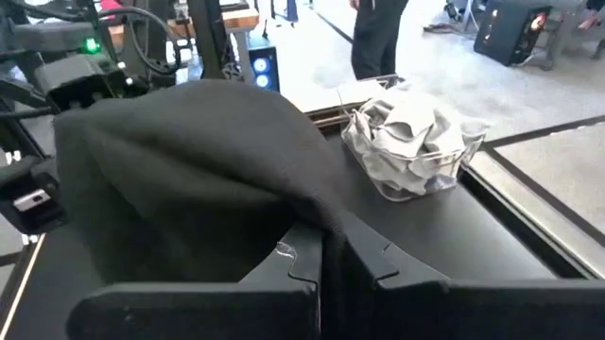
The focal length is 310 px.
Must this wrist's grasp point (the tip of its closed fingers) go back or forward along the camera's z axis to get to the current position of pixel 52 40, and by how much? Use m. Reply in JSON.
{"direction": "forward", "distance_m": 0.176}

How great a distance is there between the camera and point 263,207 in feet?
0.326

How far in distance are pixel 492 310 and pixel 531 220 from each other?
1.762 ft

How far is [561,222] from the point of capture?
1.464 m

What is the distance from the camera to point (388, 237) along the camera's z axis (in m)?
0.465

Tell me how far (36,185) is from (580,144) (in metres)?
2.581

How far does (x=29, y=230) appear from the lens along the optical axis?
0.258 meters

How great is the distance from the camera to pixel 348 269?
0.077 meters

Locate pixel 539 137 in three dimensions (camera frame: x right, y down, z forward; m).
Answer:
(1.558, -0.191, 1.982)

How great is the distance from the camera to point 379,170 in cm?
52.6

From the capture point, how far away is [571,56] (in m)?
2.901

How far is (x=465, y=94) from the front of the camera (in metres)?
2.447

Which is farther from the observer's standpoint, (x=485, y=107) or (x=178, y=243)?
(x=485, y=107)

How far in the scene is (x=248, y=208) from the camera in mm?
100

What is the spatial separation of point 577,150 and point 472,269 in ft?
6.774

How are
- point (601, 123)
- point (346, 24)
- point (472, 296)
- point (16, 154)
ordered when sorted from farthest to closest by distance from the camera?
point (346, 24) → point (601, 123) → point (16, 154) → point (472, 296)

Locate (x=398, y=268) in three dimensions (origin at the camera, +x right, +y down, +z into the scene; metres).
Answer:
(0.020, 0.021, 0.063)

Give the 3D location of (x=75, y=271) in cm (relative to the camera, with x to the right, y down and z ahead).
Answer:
(-32.8, 15.3, 44.2)

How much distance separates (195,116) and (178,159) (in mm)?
17

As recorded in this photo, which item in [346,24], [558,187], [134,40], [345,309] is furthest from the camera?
[346,24]

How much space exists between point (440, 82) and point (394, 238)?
2.542 metres

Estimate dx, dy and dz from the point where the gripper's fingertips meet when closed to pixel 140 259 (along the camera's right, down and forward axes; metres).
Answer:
(-0.075, 0.019, 0.013)

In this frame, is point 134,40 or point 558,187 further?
point 558,187

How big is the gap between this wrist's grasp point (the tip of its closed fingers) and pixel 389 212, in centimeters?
42.0

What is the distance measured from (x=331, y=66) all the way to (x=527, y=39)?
173.5 centimetres

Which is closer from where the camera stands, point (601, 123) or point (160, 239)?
point (160, 239)

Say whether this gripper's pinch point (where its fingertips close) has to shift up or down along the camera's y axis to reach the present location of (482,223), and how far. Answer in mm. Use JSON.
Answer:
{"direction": "down", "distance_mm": 70}
